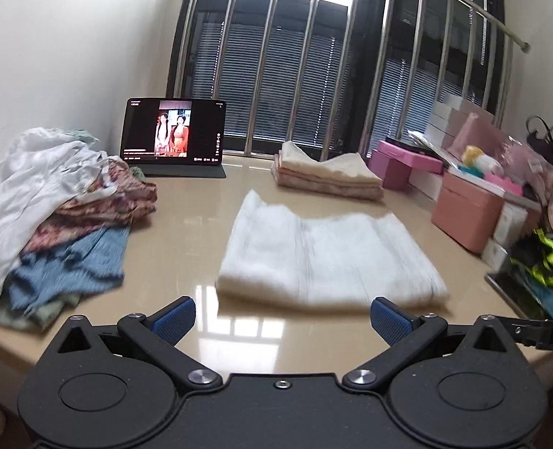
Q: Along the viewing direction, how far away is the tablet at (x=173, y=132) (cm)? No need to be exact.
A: About 66 centimeters.
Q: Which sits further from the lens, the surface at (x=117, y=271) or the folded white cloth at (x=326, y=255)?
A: The folded white cloth at (x=326, y=255).
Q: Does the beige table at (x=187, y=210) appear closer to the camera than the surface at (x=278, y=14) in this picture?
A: Yes.
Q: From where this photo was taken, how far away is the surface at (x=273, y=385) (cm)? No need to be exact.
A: About 6 centimeters.
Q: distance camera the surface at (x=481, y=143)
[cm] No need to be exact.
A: About 59 centimeters.
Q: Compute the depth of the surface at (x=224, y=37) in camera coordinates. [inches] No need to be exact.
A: About 27 inches.
